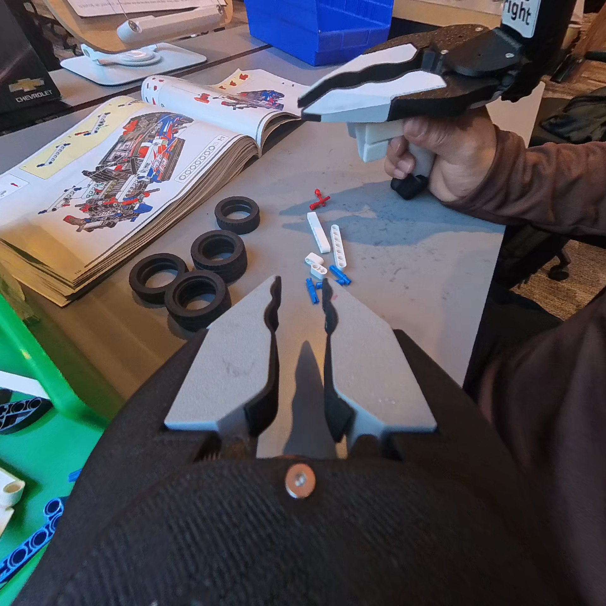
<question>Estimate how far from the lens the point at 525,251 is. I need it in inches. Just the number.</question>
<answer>30.7</answer>
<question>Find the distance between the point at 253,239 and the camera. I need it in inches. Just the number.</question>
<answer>9.6</answer>
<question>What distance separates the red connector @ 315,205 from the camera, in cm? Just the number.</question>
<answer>27.1</answer>
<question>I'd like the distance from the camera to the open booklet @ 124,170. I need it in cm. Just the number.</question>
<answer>26.3</answer>
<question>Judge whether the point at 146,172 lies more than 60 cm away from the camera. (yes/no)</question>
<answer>No</answer>
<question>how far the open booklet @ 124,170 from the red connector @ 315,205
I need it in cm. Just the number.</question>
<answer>20.1</answer>
